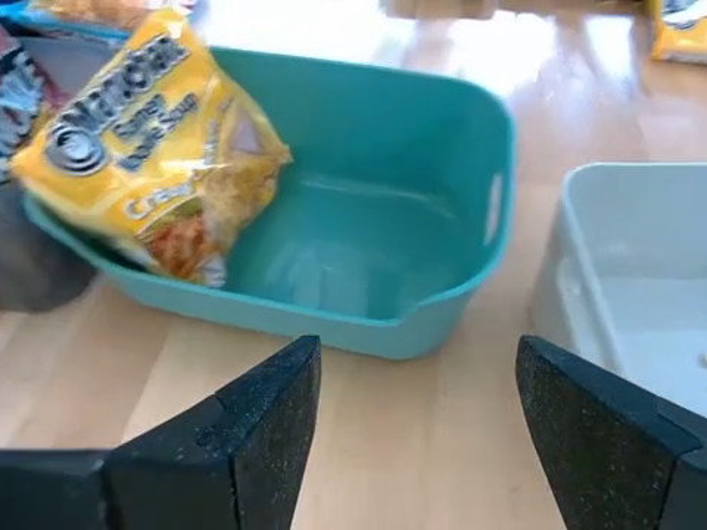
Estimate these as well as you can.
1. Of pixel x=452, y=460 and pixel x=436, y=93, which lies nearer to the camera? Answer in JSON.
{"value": "pixel x=452, y=460"}
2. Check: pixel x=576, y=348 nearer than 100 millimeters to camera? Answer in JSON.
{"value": false}
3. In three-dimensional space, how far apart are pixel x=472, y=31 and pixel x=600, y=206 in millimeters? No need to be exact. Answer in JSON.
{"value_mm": 294}
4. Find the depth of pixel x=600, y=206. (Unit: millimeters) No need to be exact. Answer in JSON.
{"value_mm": 231}
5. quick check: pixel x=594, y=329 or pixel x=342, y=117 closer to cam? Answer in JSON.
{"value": "pixel x=594, y=329"}
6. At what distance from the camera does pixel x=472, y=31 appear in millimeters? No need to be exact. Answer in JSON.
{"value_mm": 451}
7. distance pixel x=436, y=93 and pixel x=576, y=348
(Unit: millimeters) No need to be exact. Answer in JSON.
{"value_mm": 155}
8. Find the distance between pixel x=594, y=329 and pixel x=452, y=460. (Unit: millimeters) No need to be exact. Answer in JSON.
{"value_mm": 89}
